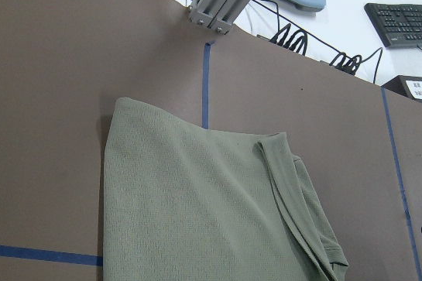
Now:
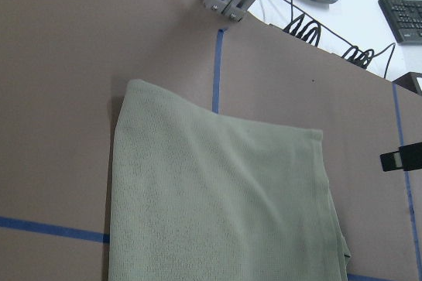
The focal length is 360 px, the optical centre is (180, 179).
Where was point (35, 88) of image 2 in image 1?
[7, 212]
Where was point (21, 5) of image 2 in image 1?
out of view
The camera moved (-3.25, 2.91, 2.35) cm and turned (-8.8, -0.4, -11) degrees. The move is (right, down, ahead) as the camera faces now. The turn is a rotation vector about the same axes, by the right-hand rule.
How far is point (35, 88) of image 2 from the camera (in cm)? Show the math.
Match in image 1: (7, 212)
Lens distortion: small
Without the rotation = (7, 212) rotated by (8.8, 0.4, 11) degrees = (11, 123)
Shift in y = 123 - 88 = 35 px
Pixels from centre = 123 - 179 = -56 px
Depth = (focal length * move down - pixels from centre * move ahead) / shift = (360 * 2.91 - (-56) * 2.35) / 35 = (1047.6 - (-131.6)) / 35 = 1179.2 / 35 = 33.7 cm
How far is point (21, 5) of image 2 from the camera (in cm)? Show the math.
Match in image 1: out of view, so can't triangulate
Depth ≈ 33.6 cm
